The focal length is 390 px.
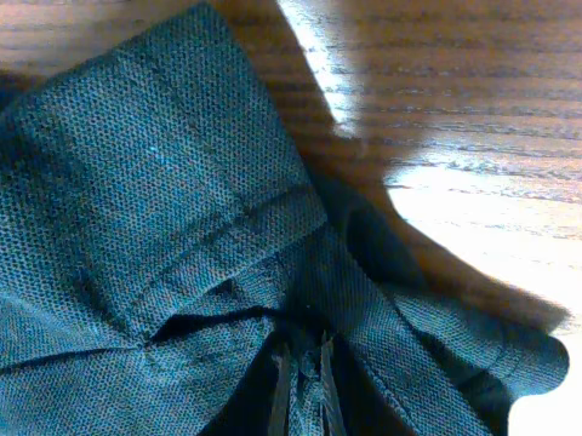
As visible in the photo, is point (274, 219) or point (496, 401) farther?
point (496, 401)

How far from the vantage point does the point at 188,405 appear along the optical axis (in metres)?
0.099

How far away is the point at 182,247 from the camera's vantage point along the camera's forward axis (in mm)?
84

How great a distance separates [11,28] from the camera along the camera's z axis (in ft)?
0.303

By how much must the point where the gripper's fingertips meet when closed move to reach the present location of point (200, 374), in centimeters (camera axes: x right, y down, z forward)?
(-2.5, 0.4, 0.2)

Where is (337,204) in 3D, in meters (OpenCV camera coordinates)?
(0.011, -0.003, 0.093)

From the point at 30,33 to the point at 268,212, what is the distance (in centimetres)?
7.0

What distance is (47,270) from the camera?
0.081 meters

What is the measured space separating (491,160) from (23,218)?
9.6cm

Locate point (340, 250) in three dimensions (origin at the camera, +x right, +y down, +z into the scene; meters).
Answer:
(0.011, 0.007, 0.090)

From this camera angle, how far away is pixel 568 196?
0.085 m

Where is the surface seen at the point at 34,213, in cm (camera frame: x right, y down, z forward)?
(-5.0, -0.1, 7.7)

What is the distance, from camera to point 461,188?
0.295ft

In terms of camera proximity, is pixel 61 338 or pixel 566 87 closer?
pixel 566 87

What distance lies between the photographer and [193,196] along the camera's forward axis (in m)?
0.081

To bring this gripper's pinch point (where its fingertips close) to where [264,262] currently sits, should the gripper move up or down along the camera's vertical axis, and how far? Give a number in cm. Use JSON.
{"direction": "up", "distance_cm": 2.5}

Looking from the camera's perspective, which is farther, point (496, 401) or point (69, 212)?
point (496, 401)

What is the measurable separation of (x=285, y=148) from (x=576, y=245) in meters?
0.073

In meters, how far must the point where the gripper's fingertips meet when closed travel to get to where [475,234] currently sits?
0.053

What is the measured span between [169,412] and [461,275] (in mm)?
84

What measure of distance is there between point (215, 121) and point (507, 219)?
71mm

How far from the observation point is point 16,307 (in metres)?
0.093

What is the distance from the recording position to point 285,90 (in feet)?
0.283

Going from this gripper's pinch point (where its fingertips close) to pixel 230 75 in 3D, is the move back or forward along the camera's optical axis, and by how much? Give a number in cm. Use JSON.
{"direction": "back", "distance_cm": 2.0}
